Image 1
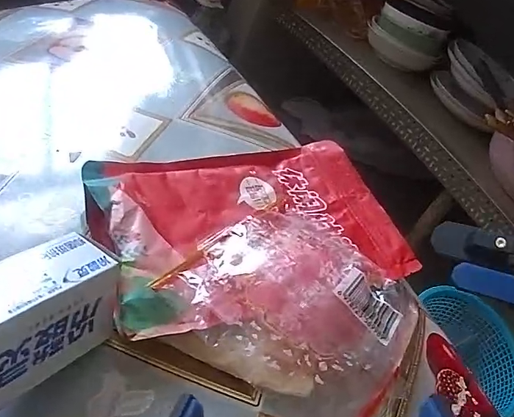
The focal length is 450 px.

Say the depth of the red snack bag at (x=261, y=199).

Measured from the camera, the red snack bag at (x=261, y=199) is 12.4 in away.

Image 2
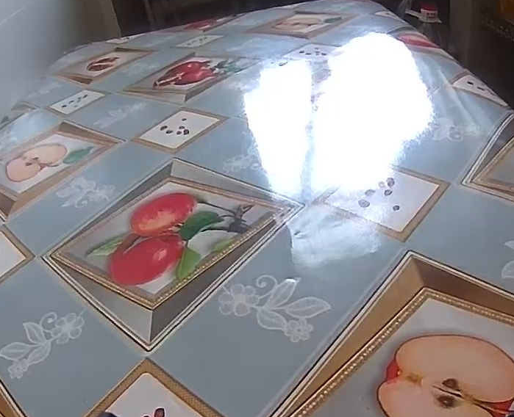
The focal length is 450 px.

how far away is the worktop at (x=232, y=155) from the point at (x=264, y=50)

A straight line from the point at (x=264, y=50) to the worktop at (x=232, y=155) would be 9.4 in long.

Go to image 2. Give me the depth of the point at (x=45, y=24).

The depth of the point at (x=45, y=24) is 30.2 in.

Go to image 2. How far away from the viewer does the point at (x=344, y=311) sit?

The z-distance from the camera to the point at (x=344, y=311) is 8.3 in.

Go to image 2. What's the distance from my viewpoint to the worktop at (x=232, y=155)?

Judging by eye, the worktop at (x=232, y=155) is 13.4 in from the camera.

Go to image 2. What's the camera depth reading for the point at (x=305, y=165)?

Looking through the camera, the point at (x=305, y=165) is about 12.3 in away.

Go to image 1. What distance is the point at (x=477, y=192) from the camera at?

The distance between the lens and the point at (x=477, y=192) is 26.6 in.

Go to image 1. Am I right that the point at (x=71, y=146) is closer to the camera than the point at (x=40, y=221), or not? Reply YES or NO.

NO

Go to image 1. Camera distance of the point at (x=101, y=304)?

The distance from the camera to the point at (x=101, y=304) is 7.8 in.

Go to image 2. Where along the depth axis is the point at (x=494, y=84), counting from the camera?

The estimated depth of the point at (x=494, y=84) from the camera is 44.4 in.

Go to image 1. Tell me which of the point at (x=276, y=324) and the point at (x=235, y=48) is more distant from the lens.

For the point at (x=276, y=324) versus the point at (x=235, y=48), the deeper object is the point at (x=235, y=48).

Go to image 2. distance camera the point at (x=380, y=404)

In camera coordinates, the point at (x=380, y=404) has a depth of 6.6 in.

